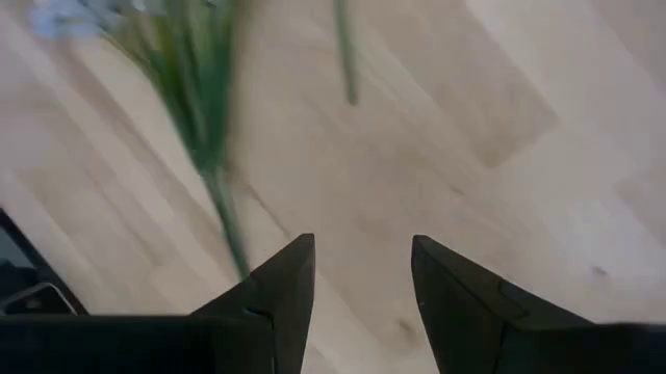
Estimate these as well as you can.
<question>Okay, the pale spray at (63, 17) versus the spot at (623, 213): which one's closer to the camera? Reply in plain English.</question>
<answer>Looks like the spot at (623, 213).</answer>
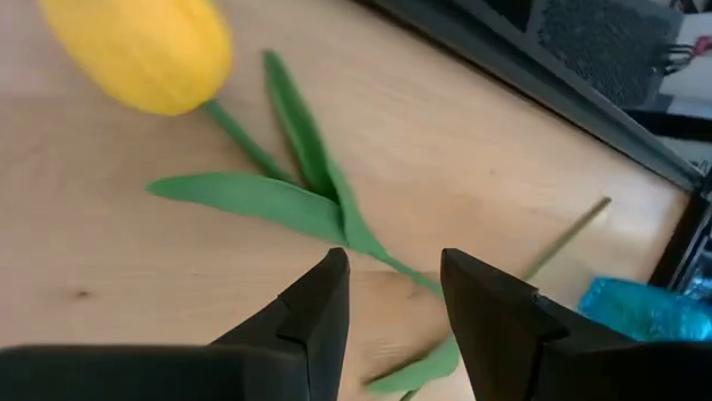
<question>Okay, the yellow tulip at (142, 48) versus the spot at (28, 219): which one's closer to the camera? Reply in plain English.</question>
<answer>Looks like the yellow tulip at (142, 48).</answer>
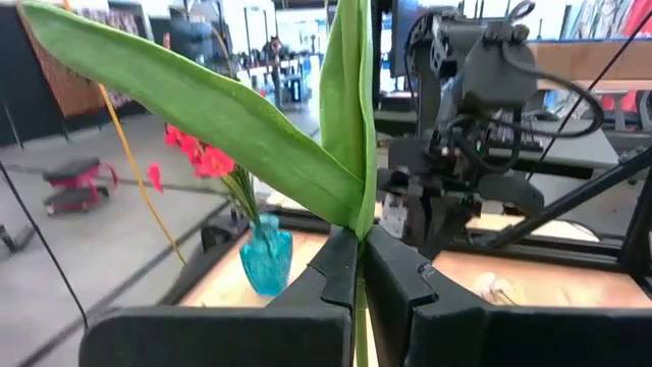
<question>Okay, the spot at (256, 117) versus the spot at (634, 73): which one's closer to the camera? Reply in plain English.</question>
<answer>Looks like the spot at (256, 117).</answer>
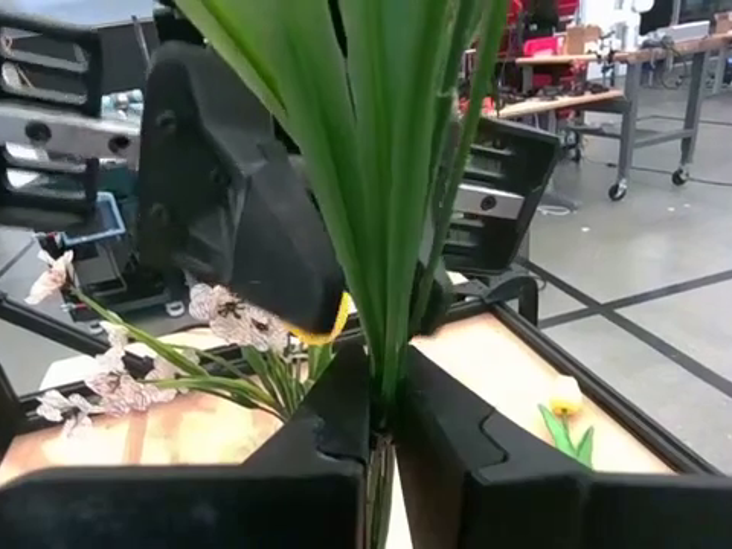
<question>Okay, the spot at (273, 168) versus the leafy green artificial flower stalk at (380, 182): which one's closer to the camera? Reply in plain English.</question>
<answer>Looks like the leafy green artificial flower stalk at (380, 182).</answer>
